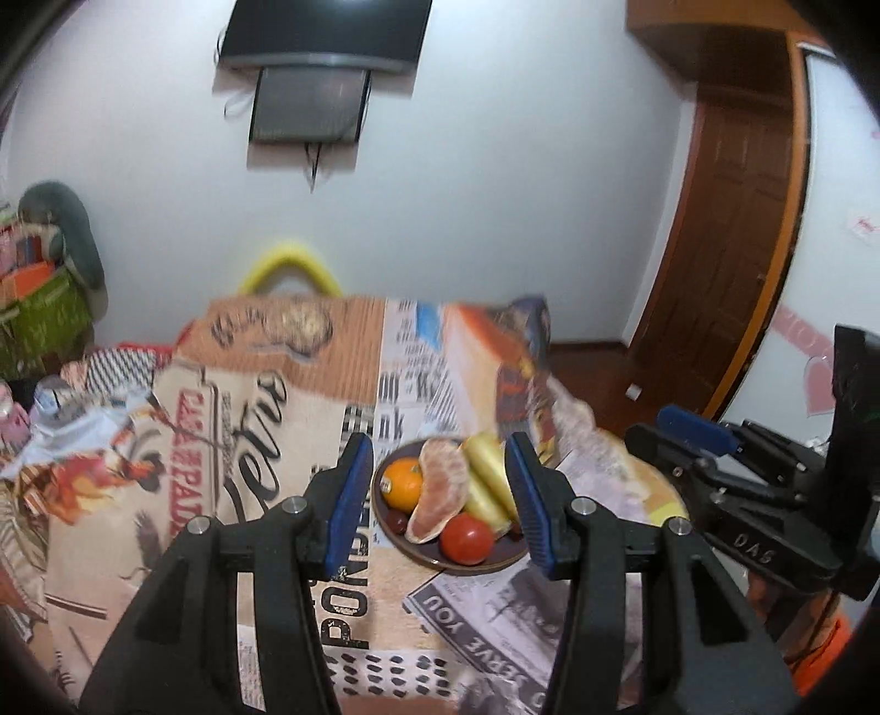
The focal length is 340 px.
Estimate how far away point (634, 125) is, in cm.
131.8
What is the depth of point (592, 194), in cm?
148.8
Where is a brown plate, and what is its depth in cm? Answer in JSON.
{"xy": [509, 552], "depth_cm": 29.1}
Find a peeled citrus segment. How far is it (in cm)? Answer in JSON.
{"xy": [444, 475], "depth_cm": 30.9}
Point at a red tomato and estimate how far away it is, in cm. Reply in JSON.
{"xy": [466, 539], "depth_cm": 26.3}
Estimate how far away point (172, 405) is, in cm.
33.0
